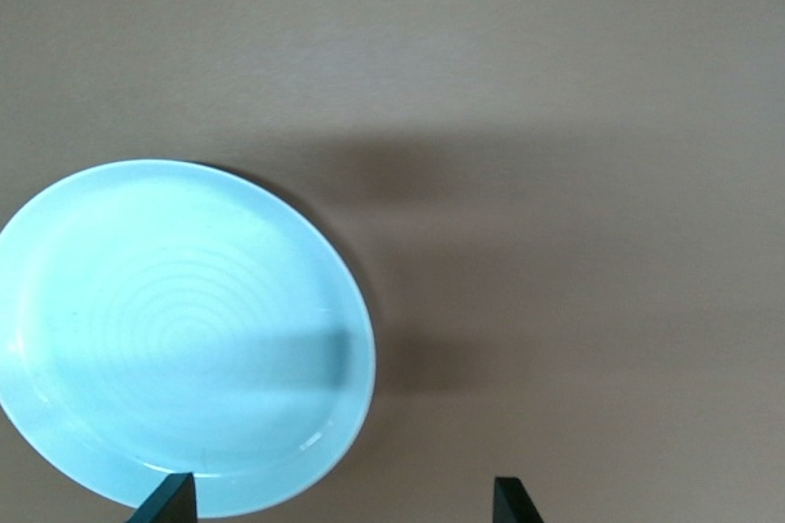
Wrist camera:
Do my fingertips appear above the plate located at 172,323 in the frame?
No.
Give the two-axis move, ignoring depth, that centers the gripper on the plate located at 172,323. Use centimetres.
Move 9.3 cm left and 4.0 cm up.
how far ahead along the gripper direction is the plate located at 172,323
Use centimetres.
The plate located at 172,323: 9.3 cm.
